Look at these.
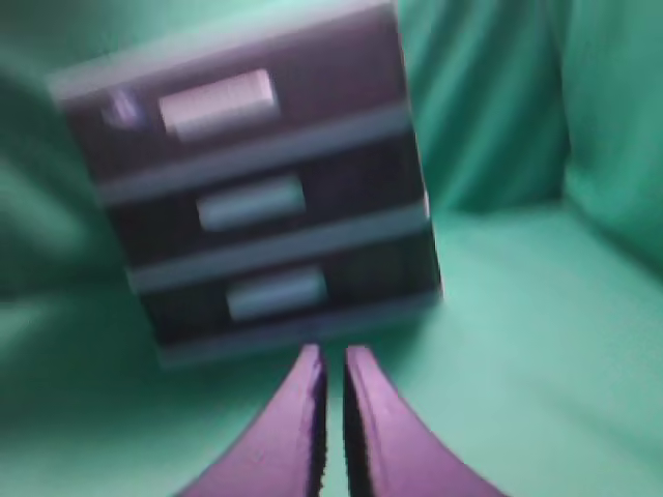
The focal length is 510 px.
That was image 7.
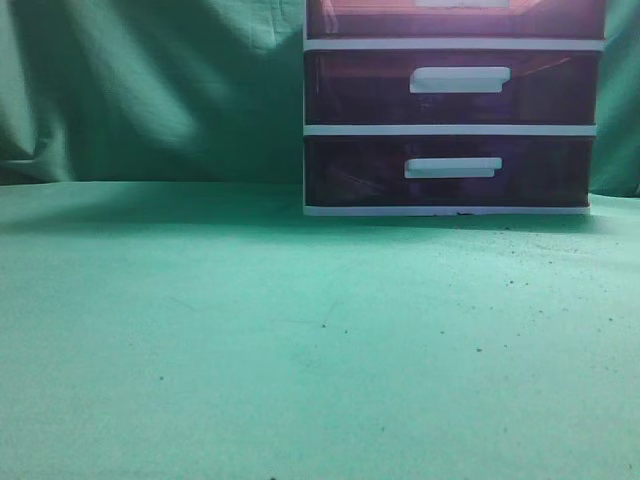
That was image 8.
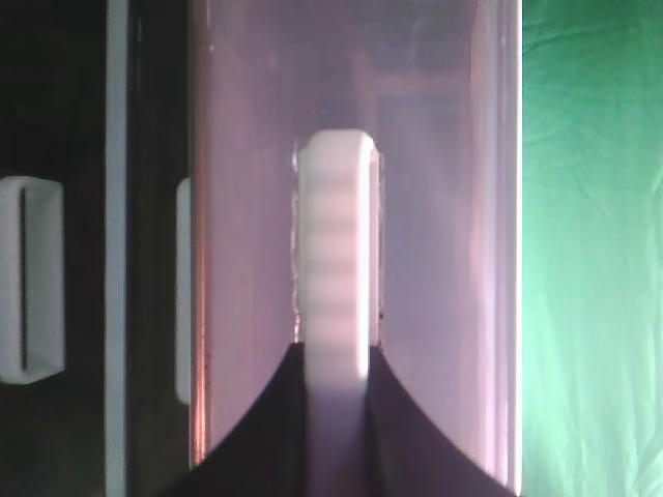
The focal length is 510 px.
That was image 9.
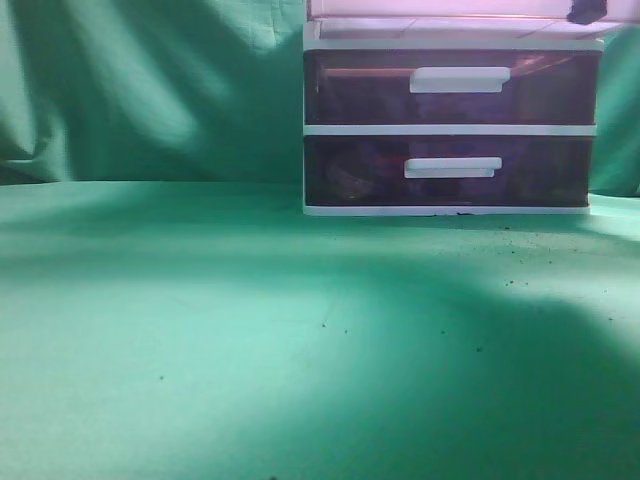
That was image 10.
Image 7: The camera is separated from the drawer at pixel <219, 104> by 469 millimeters.
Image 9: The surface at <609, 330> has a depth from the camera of 410 millimeters.
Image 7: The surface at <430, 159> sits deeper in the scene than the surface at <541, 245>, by 117 millimeters.
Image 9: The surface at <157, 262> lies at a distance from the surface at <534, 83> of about 338 millimeters.
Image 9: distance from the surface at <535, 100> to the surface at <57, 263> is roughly 373 millimeters
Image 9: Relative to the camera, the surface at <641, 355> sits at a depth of 406 millimeters.
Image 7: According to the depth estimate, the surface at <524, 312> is 473 millimeters from the camera.
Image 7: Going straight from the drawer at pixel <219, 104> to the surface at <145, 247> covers 177 millimeters.
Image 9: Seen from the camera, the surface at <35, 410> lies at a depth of 266 millimeters.
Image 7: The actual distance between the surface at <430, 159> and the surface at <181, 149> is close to 347 millimeters.
